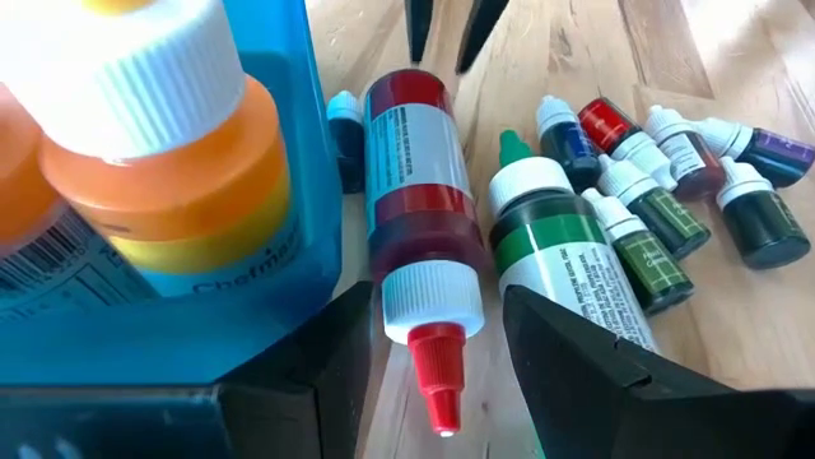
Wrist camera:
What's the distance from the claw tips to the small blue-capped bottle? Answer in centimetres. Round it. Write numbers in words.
Nine centimetres.
